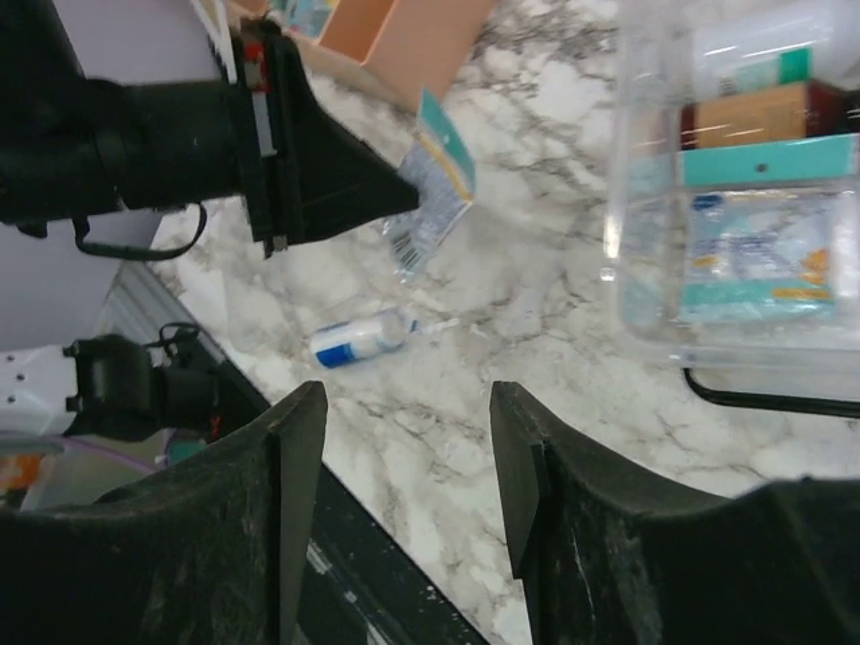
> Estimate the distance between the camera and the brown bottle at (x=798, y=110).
It's about 26.0 centimetres away.
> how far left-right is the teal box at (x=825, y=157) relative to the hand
20.2 centimetres to the right, roughly.
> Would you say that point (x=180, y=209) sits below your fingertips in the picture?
No.
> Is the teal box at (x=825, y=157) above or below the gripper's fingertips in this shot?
The teal box at (x=825, y=157) appears above the gripper's fingertips in the shot.
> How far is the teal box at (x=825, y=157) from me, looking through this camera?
It's 25.7 centimetres away.
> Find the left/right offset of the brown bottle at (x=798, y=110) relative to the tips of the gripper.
I'd say 19.2 centimetres to the right.
